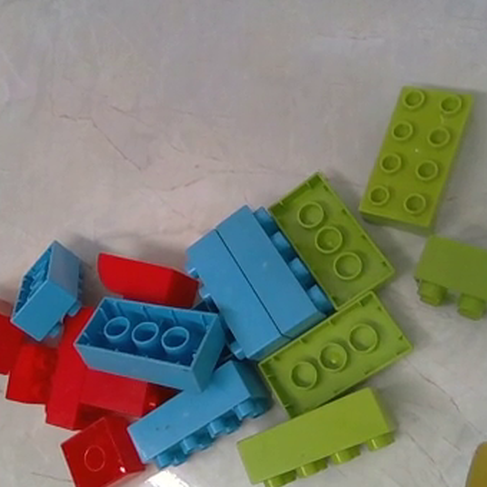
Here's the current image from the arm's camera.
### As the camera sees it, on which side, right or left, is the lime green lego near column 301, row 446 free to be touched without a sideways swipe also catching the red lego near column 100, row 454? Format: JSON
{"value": "right"}

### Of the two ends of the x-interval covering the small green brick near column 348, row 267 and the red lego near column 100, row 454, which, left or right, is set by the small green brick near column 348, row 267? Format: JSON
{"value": "right"}

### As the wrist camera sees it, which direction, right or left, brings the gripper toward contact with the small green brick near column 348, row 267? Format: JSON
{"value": "right"}

